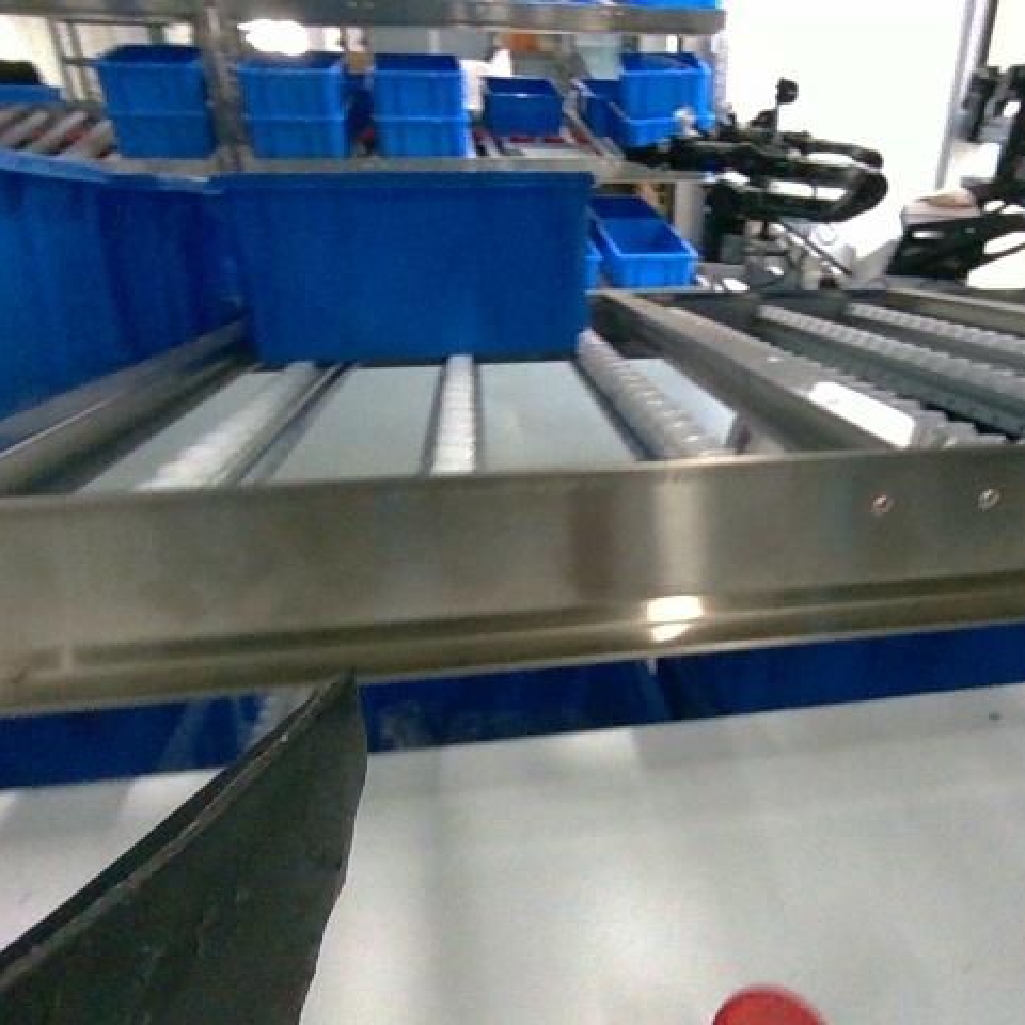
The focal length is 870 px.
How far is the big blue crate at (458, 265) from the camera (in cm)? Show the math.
Physical size ≈ 30.4 cm
Edges: (243, 269), (583, 263)
Size in pixels = √((583 − 243)² + (269 − 263)²) = 340 px
Distance = focal length × physical size ÷ size in pixels = 870 × 30.4 ÷ 340 = 77.8 cm
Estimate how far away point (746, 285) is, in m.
1.547
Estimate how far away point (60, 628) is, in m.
0.351
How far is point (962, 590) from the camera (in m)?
0.432
